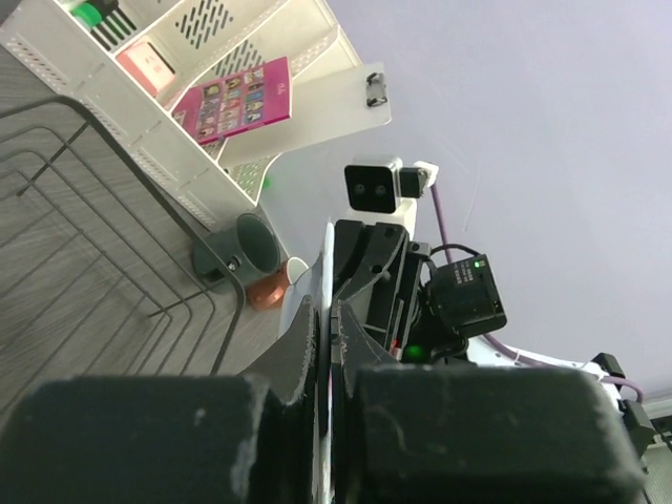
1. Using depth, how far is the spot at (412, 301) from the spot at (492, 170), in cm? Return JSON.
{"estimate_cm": 52.3}
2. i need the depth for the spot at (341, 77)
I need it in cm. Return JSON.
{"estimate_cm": 65.2}
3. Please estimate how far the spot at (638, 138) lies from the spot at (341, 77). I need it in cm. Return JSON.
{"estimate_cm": 49.8}
